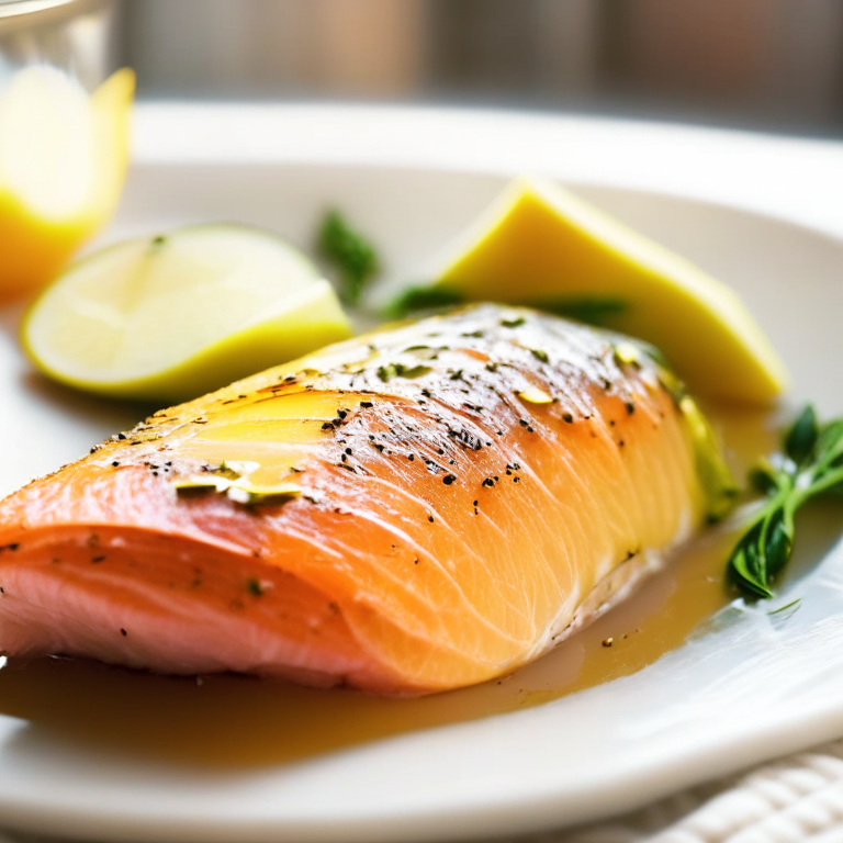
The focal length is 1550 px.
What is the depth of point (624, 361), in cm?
24.1
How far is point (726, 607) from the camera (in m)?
0.225
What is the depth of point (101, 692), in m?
0.199
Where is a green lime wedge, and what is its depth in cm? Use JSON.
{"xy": [182, 313], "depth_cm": 26.6}
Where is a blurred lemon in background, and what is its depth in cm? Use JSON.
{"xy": [608, 288], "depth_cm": 28.0}
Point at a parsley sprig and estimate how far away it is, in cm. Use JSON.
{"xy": [347, 256], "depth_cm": 31.2}
